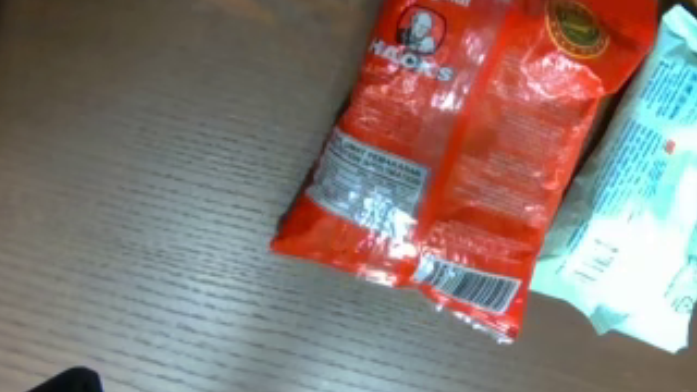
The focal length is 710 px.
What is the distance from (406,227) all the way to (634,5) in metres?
0.127

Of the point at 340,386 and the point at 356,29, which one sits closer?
the point at 356,29

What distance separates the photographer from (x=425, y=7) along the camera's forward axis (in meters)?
0.250

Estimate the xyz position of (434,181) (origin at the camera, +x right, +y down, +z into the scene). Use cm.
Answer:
(3.3, -0.6, 27.0)

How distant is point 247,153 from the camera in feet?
0.988

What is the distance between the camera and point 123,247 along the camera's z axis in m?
0.313

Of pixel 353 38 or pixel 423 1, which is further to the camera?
pixel 353 38

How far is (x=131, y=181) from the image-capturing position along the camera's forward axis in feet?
1.000

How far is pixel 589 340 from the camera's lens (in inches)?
12.79

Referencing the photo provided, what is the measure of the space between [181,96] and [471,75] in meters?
0.119

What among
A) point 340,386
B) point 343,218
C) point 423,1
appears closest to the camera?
point 423,1

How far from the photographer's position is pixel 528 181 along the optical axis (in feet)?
0.888

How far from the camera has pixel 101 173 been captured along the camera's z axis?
30.4 centimetres

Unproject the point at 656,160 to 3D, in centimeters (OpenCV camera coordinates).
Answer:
(12.4, -1.4, 27.5)

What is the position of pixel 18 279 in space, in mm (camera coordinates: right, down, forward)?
(-141, 36, 317)

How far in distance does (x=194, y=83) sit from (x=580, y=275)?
0.179 meters

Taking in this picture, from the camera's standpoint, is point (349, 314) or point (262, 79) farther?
point (349, 314)

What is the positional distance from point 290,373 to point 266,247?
2.42 inches

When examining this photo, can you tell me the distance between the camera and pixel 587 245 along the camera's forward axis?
287 millimetres

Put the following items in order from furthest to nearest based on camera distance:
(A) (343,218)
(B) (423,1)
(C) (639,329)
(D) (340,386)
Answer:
(D) (340,386) > (C) (639,329) > (A) (343,218) > (B) (423,1)

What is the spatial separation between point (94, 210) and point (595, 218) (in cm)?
20.9

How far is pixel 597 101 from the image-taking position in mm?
261

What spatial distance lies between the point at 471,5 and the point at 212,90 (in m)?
0.112
